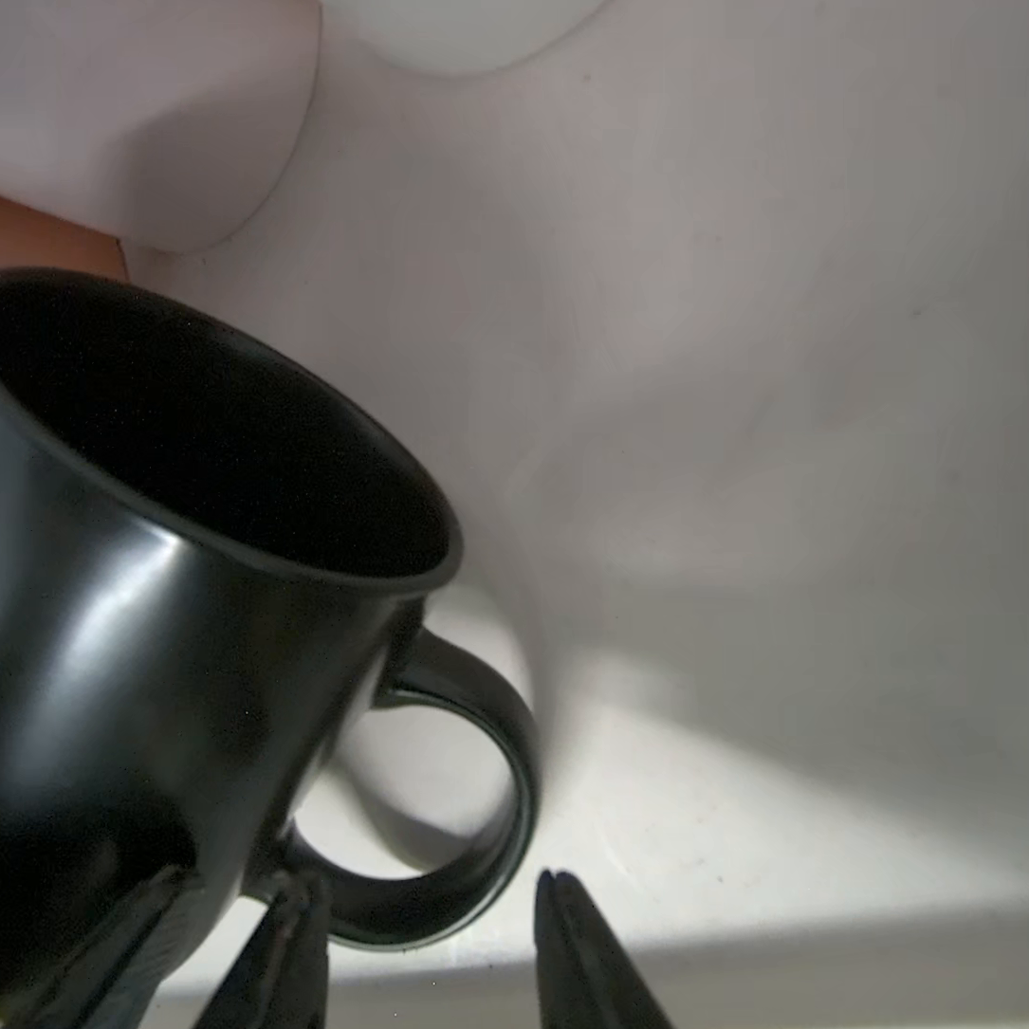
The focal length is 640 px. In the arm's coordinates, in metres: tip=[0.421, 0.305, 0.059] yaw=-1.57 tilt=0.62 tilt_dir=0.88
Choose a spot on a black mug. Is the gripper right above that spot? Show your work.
Black mug: at (169, 552)
Going straight down, the gripper lands at: (499, 811)
Error right in the image ≈ -0.015 m
Error up in the image ≈ 0.051 m
Image right, in the arm's axes = (cos(yaw), sin(yaw)) = (cos(-1.57), sin(-1.57)) = (0.001, -1.000)
Image up, in the arm's axes = (-sin(yaw), cos(yaw)) = (1.000, 0.001)
Move = error right × image right + error up × image up = -0.015 × (0.001, -1.000) + 0.051 × (1.000, 0.001) = (0.051, 0.015) m
New position = tip + move = (0.421, 0.305) + (0.051, 0.015) = (0.472, 0.320) m
Distance to move = √(0.051² + 0.015²) = 0.053 m
Lined up (within 0.02 m)? 0.053 ≥ 0.02, so no
